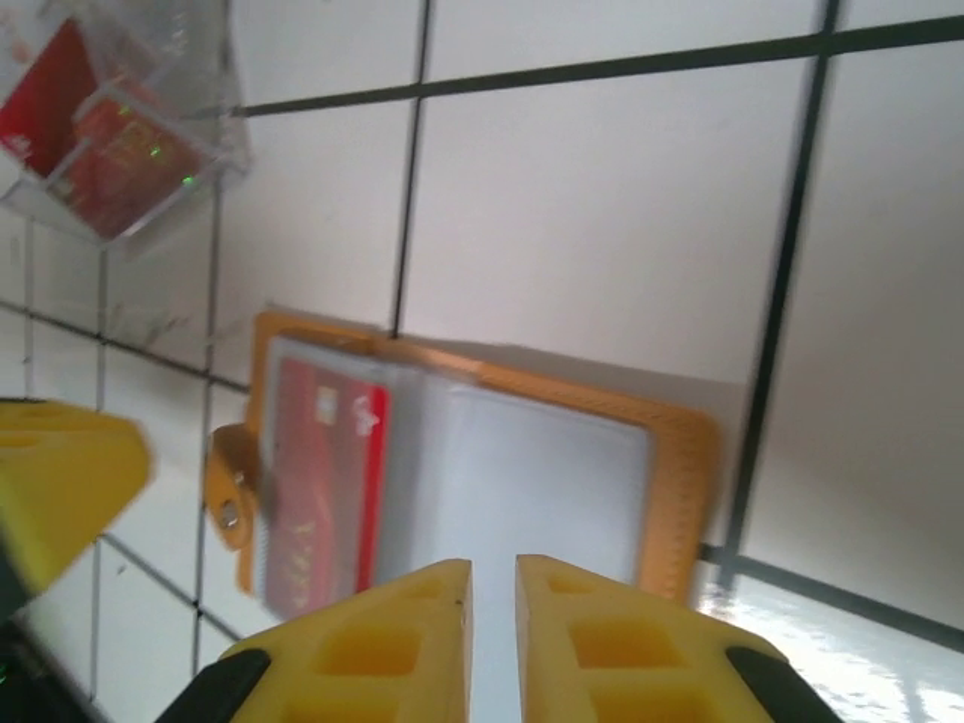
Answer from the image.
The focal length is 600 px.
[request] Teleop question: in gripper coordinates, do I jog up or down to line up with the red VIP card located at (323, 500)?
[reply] down
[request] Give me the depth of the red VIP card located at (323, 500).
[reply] 17.6 cm
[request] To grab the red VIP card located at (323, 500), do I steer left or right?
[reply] left
